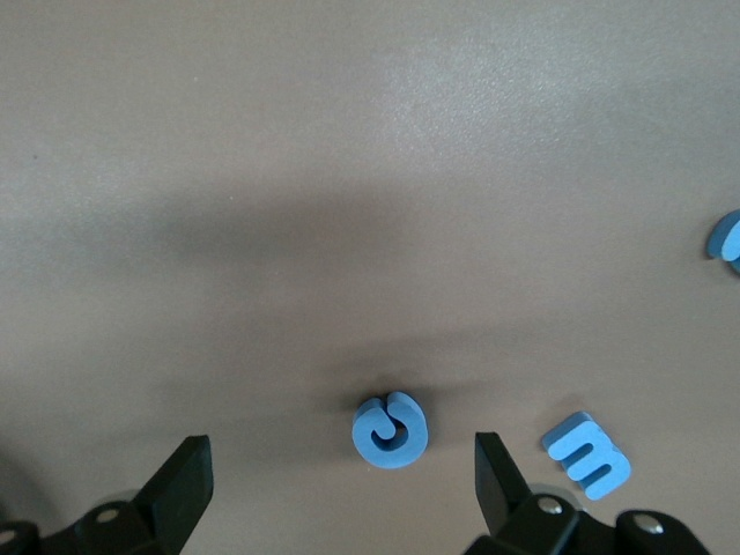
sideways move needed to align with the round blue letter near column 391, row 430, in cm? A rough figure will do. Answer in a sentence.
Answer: The left-right offset of the round blue letter near column 391, row 430 with respect to the end effector is 2 cm right.
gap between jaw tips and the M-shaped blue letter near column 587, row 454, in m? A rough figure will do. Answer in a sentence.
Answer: The separation between the fingertips and the M-shaped blue letter near column 587, row 454 measures 0.11 m.
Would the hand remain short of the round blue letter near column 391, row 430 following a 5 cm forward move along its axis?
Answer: Nope
